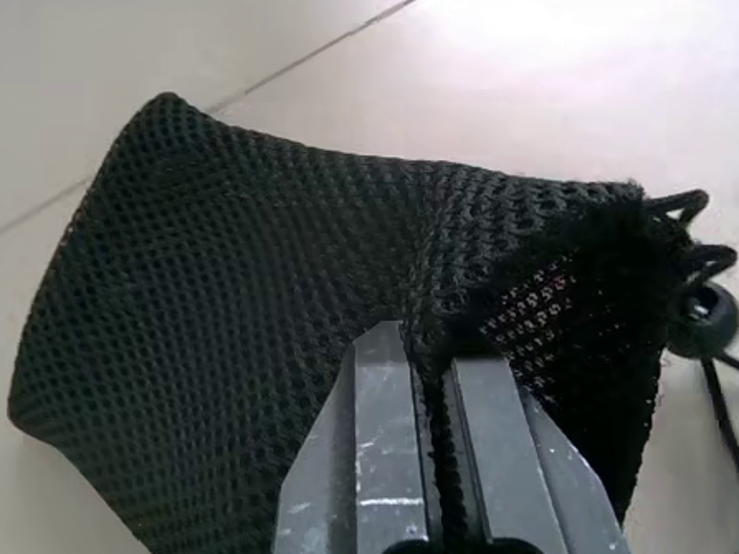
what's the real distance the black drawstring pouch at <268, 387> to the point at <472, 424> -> 4.6 centimetres
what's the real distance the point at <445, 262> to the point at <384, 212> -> 3.0 centimetres
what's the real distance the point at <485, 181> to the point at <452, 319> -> 2.7 centimetres
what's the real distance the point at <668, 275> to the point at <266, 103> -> 14.1 centimetres
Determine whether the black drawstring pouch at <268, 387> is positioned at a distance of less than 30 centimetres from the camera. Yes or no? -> yes
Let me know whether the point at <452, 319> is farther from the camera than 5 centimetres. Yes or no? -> yes
